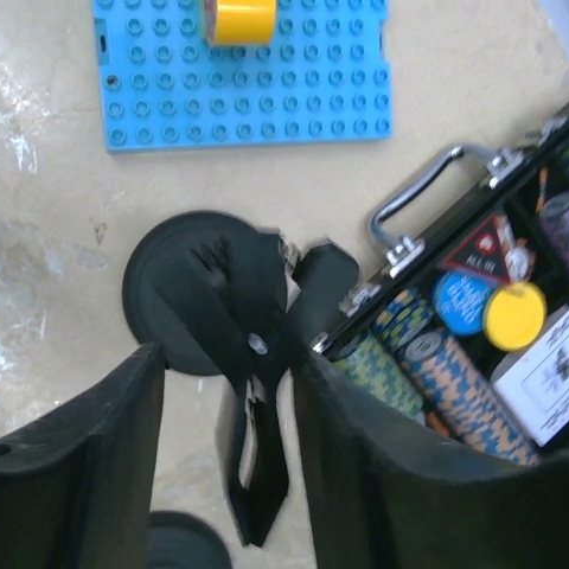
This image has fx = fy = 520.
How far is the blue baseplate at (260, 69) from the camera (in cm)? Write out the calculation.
Physical size ~ 18.8 cm
Edges: (100, 76), (386, 65)
Size in pixels = sqrt((386 - 100)**2 + (76 - 65)**2) = 286 px
Distance from the camera = focal length * physical size / size in pixels = 520 * 18.8 / 286 = 34.2 cm
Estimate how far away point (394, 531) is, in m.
0.062
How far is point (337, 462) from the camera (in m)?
0.092
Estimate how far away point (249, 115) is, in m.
0.330
